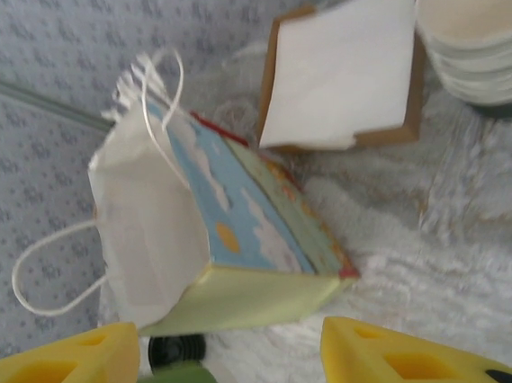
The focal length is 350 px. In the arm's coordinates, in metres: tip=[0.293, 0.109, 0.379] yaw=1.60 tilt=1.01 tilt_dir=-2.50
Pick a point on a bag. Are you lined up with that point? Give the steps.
Bag: pixel (215, 244)
Spot straight below the gripper: (474, 319)
Offset right in the picture ≈ -0.111 m
Offset up in the picture ≈ 0.057 m
Picture right, in the arm's axes = (cos(yaw), sin(yaw)) = (cos(1.60), sin(1.60)) = (-0.029, 1.000)
Picture up, in the arm's axes = (-sin(yaw), cos(yaw)) = (-1.000, -0.029)
Move = offset right · picture right + offset up · picture up = -0.111 · (-0.029, 1.000) + 0.057 · (-1.000, -0.029) = (-0.054, -0.113) m
New position = tip + move = (0.293, 0.109) + (-0.054, -0.113) = (0.239, -0.004) m
Length of the move = √((-0.054)² + (-0.113)²) = 0.125 m
Lined up (within 0.02 m)? 0.125 ≥ 0.02, so no
